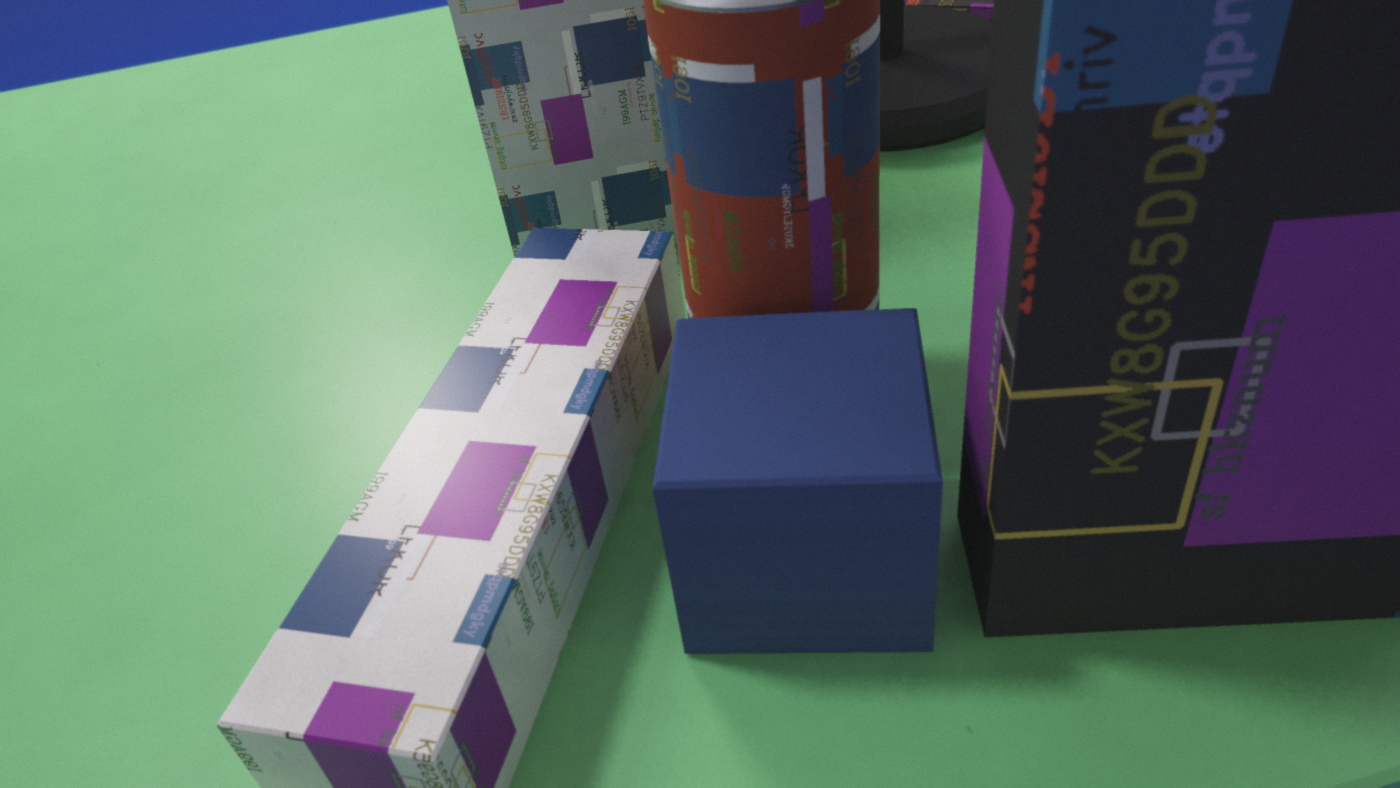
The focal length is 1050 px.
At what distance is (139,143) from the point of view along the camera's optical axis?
1.696ft

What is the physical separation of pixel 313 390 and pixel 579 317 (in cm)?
10.9

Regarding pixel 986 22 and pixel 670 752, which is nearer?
pixel 670 752

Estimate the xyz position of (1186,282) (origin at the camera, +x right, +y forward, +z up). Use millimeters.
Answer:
(83, 181, 19)

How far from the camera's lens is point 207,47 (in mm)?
2526

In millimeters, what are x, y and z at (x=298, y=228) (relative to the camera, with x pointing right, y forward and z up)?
(-165, 434, 68)

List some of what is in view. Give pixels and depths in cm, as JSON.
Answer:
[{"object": "box", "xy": [472, 534], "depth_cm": 23.7}]

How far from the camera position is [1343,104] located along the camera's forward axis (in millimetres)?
159

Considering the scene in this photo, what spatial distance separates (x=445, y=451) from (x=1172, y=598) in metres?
0.17

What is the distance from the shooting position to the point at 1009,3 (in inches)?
6.95

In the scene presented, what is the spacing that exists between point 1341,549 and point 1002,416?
8.4 centimetres

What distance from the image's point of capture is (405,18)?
24.13 inches

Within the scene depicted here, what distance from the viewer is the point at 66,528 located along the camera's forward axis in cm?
31.0

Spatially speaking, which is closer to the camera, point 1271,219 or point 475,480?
point 1271,219

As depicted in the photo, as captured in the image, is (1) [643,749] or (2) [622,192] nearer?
(1) [643,749]

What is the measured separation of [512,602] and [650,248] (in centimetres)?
13.3

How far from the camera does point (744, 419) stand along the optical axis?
0.23 metres

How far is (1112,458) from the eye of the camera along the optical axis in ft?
0.68
